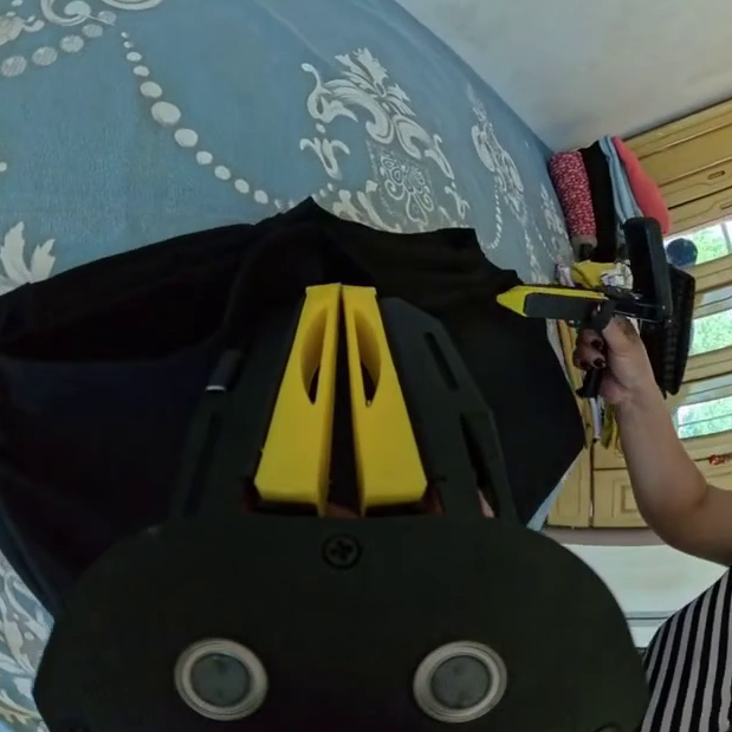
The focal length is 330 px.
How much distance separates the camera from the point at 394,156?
30.3cm

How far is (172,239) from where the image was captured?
0.144m

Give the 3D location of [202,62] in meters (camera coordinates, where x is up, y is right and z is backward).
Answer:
(0.214, -0.117, -0.153)

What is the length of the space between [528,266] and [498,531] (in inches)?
23.76

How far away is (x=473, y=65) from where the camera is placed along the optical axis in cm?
60.3

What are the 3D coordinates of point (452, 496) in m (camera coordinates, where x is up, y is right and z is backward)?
(-0.028, 0.018, -0.068)

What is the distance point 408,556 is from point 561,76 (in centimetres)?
120.4

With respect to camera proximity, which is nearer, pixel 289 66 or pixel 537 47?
pixel 289 66

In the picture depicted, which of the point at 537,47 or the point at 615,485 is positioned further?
the point at 615,485

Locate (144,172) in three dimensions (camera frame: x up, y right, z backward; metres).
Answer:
(0.103, -0.124, -0.137)

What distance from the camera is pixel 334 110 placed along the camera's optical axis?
244mm

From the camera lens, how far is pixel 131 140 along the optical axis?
12.9 centimetres

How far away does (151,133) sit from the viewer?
0.137 m

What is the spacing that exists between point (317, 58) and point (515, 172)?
1.898 feet

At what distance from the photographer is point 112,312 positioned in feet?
0.403

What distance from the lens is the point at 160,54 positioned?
0.427 ft

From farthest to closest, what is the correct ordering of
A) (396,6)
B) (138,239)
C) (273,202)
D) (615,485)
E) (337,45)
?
1. (615,485)
2. (396,6)
3. (337,45)
4. (273,202)
5. (138,239)

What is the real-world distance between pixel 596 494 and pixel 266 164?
76.71 inches

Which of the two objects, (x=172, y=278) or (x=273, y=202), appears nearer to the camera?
(x=172, y=278)

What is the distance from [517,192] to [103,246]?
735 millimetres

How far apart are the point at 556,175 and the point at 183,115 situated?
1.214 meters

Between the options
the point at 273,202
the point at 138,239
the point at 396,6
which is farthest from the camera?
the point at 396,6

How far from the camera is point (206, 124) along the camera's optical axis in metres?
0.161
